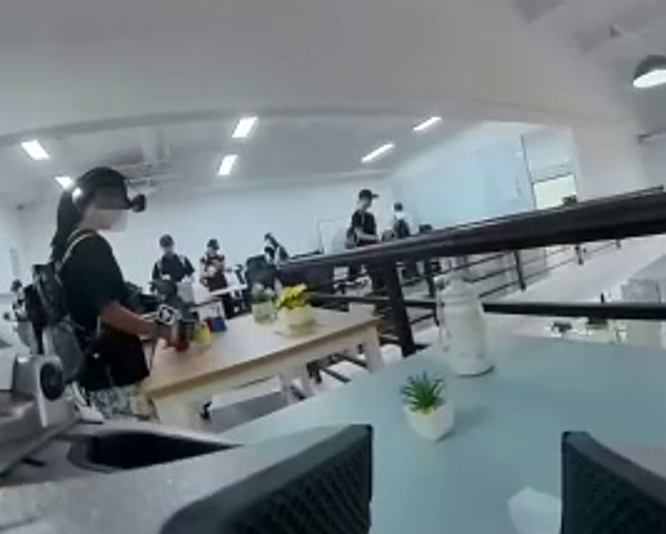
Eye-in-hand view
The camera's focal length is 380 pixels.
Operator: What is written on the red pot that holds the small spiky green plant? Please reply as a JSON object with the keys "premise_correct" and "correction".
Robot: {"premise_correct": false, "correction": "The pot holding the small spiky green plant is white, not red, and no writing is visible on it."}
Operator: The point @ 535,515 is how far from the camera (feet)? Tell me briefly.
Robot: Around 0.6 feet.
Operator: Distance from the point at 614,83 to the point @ 535,515 (feet)? Tell me briefly.
Robot: I'd say 21.5 feet.
Operator: What depth would a depth sensor at the camera report for the point at 452,218 (feet)? Tell me briefly.
Robot: Looks like 17.2 feet.
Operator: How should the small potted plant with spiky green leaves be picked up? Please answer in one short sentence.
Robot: Grip it gently by its white pot rather than by its leaves, and keep it upright.
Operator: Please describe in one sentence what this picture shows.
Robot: The picture shows a bright indoor room with tables, potted plants and a dark railing, where several people in dark clothing and caps are standing, one of them beside a wooden table at the left.
Operator: need distance the point at 452,218 to the point at 140,68
Use feet. Tell me briefly.
Robot: The distance is about 13.7 feet.
